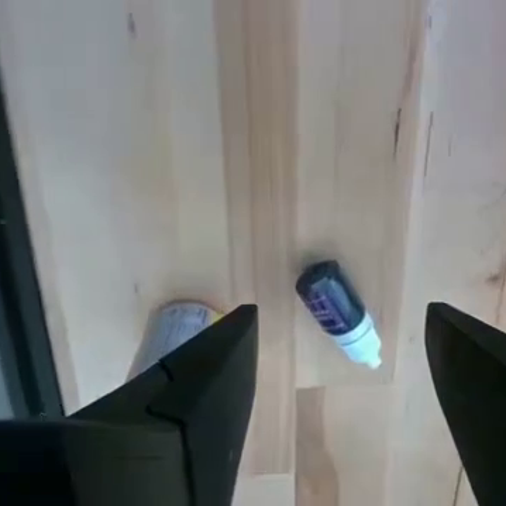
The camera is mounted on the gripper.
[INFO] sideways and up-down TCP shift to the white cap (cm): right by 1, down by 4
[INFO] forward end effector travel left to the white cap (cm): 6
